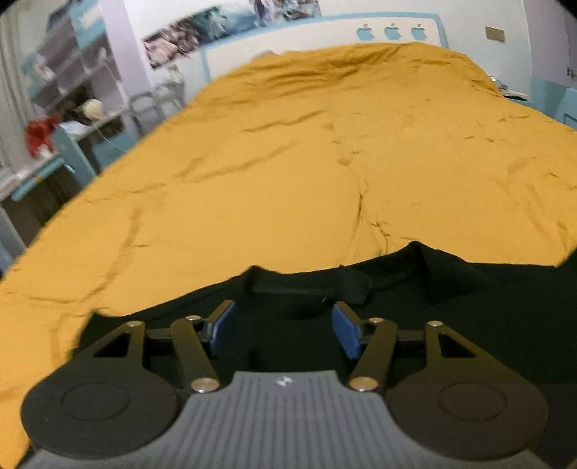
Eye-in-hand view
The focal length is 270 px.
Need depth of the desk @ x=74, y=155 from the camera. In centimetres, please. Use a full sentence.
The estimated depth of the desk @ x=74, y=155 from the camera is 86.6 centimetres.
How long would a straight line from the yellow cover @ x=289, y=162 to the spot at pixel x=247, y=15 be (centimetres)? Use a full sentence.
From the yellow cover @ x=289, y=162 to the spot at pixel x=247, y=15 it is 152.4 centimetres.
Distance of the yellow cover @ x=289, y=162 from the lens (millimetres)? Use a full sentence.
Along the camera's viewing axis, the yellow cover @ x=289, y=162 is 459 millimetres out.
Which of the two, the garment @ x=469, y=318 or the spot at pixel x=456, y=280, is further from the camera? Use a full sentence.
In terms of distance to the camera, between the garment @ x=469, y=318 and the spot at pixel x=456, y=280 the larger belongs to the spot at pixel x=456, y=280.
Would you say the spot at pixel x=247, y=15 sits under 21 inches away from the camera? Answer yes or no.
No
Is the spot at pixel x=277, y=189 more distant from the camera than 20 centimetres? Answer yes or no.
Yes
